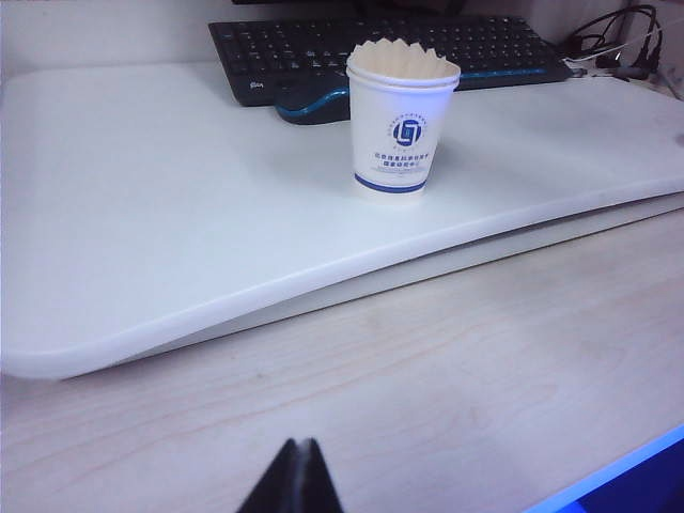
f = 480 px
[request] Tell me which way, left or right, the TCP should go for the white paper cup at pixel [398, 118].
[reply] Right, no doubt.
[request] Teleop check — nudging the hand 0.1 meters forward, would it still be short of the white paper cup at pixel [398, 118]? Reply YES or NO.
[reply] YES.
